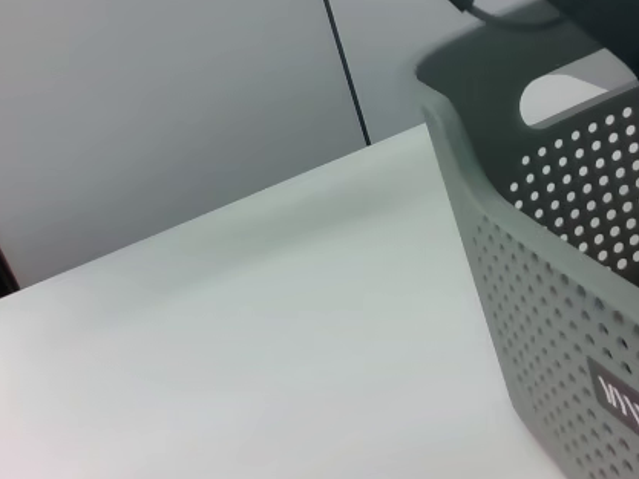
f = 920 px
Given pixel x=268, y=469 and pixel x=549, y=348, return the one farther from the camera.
Pixel x=268, y=469, by depth.
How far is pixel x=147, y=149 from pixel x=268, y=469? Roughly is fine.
I'd say 49 cm.
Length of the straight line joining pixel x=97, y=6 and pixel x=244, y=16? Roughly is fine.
It's about 14 cm.
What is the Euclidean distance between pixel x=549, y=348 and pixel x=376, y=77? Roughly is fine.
Roughly 61 cm in a straight line.
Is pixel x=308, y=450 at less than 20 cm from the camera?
no
